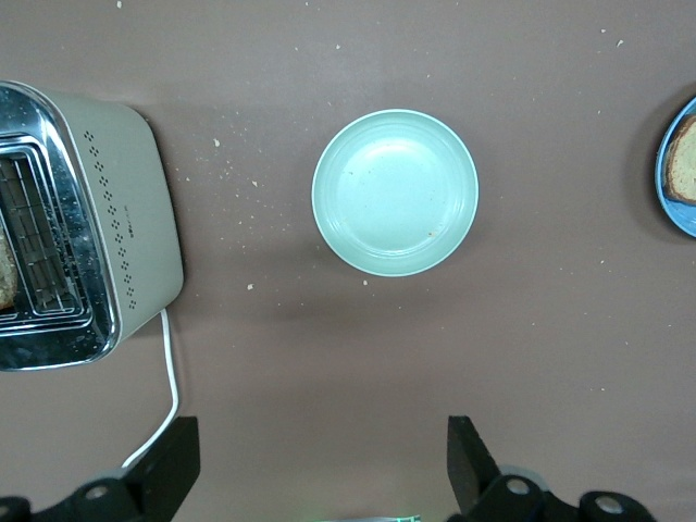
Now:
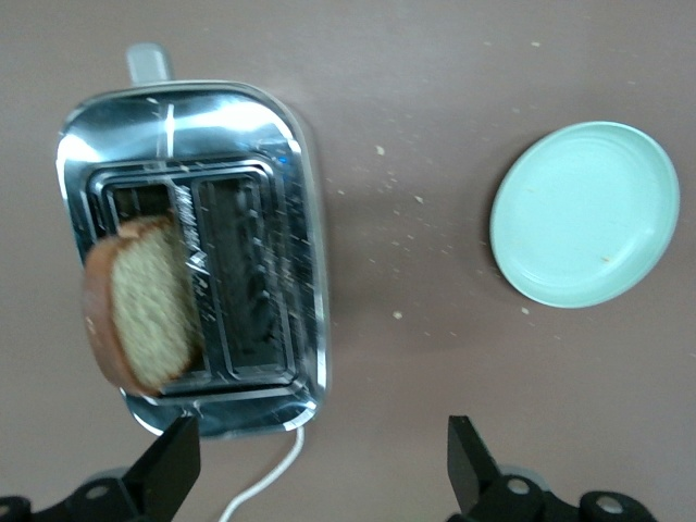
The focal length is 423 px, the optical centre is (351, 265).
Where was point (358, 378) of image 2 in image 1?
[223, 345]
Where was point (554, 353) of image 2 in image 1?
[399, 323]
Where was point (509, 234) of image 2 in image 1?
[337, 212]
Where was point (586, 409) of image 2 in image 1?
[439, 376]
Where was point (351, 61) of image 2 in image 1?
[184, 69]
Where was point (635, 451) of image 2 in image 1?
[494, 418]
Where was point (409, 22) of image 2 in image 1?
[228, 35]
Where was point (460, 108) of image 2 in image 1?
[280, 104]
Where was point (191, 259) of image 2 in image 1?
out of view
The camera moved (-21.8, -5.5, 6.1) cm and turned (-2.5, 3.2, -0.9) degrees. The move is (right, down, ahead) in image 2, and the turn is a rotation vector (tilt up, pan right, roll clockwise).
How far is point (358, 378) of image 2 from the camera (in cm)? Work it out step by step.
Same point in image 1: (223, 345)
Lens distortion: small
Corrected for the turn = (223, 345) rotated by (2.5, -3.2, 0.9) degrees = (197, 325)
Disparity in x = 197 - 358 = -161 px
Pixels from centre = 197 - 351 = -154 px
Depth = (focal length · move right - pixels from centre · move ahead) / disparity = (423 · (-21.8) - (-154) · 6.1) / (-161) = (-9221.4 - (-939.4)) / (-161) = -8282 / (-161) = 51.4 cm
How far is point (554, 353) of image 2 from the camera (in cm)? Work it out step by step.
Same point in image 1: (399, 323)
Lens distortion: small
Corrected for the turn = (399, 323) rotated by (2.5, -3.2, 0.9) degrees = (374, 305)
Disparity in x = 374 - 554 = -180 px
Pixels from centre = 374 - 351 = 23 px
Depth = (focal length · move right - pixels from centre · move ahead) / disparity = (423 · (-21.8) - 23 · 6.1) / (-180) = (-9221.4 - 140.3) / (-180) = -9361.7 / (-180) = 52.0 cm
